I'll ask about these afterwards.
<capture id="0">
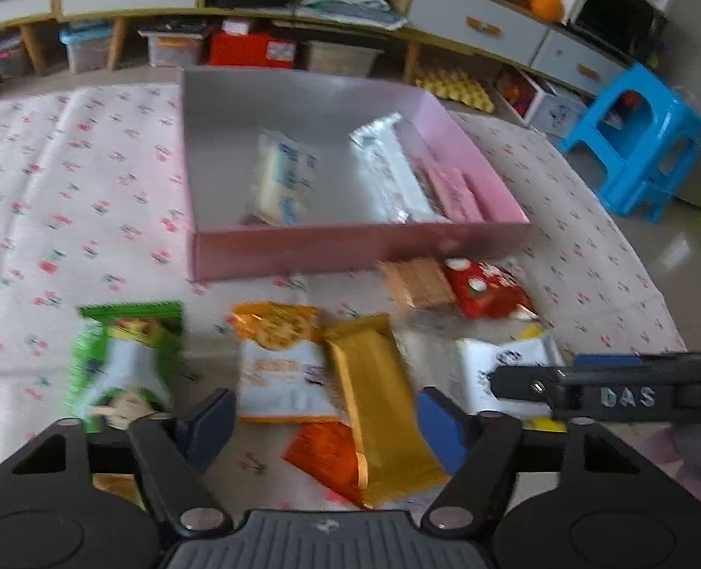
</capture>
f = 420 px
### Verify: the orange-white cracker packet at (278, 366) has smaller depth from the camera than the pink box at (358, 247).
Yes.

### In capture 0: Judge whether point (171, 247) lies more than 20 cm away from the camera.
Yes.

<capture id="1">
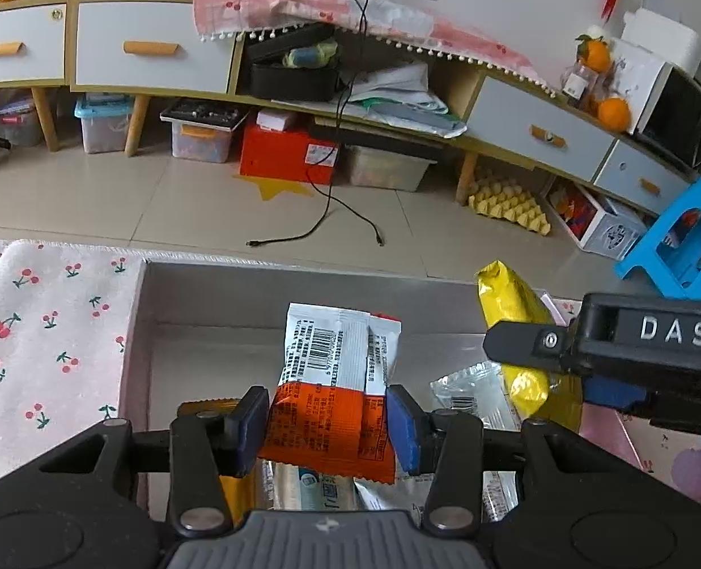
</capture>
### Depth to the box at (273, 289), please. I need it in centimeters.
21.0

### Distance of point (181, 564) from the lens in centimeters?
4.6

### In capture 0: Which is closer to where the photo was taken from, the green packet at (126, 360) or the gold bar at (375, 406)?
green packet

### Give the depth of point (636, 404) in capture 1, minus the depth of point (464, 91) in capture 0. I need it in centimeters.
-109.3

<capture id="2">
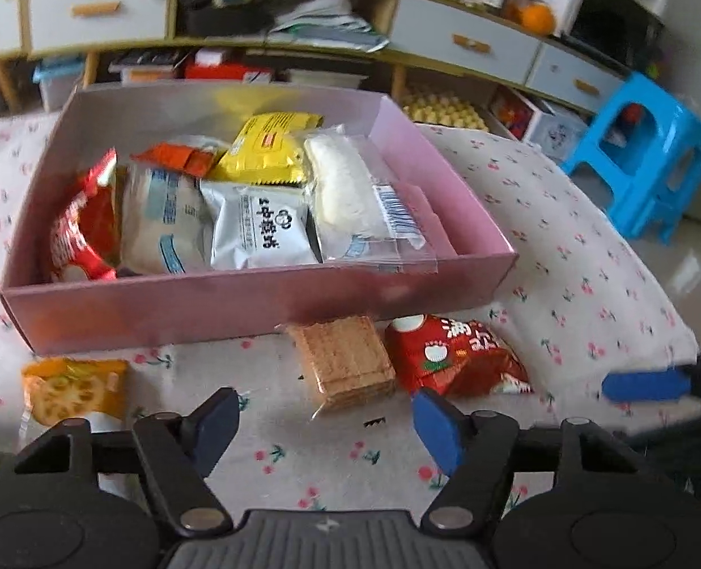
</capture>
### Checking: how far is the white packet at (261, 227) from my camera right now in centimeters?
21.5

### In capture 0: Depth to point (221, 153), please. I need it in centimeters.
31.6

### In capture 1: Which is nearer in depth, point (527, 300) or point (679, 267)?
point (527, 300)

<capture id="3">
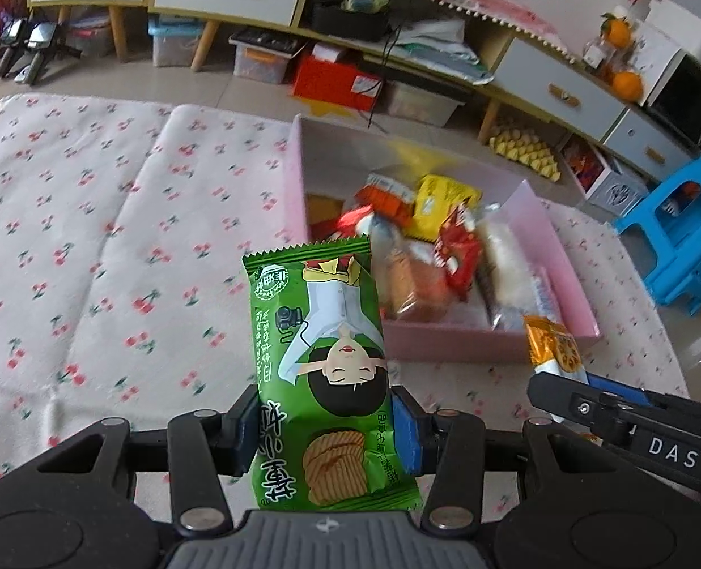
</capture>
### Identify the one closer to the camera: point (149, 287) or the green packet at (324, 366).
green packet at (324, 366)

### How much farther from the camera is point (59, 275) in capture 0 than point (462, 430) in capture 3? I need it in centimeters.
12.3

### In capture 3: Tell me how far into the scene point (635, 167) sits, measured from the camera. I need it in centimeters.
121.9

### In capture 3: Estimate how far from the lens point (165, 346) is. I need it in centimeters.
22.6

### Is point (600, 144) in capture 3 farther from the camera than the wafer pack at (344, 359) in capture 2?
Yes.

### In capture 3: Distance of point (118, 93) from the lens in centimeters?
86.2

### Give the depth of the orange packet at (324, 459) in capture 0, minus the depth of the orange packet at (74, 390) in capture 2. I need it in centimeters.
5.6

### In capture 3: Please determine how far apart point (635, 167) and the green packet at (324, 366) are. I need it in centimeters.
156.1

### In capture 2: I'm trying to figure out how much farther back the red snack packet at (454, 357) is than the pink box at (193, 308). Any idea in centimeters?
2.5

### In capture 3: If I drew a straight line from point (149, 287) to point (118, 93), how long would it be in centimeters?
90.4

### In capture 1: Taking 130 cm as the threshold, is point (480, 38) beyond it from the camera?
No.

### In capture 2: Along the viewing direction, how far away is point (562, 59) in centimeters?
105.3

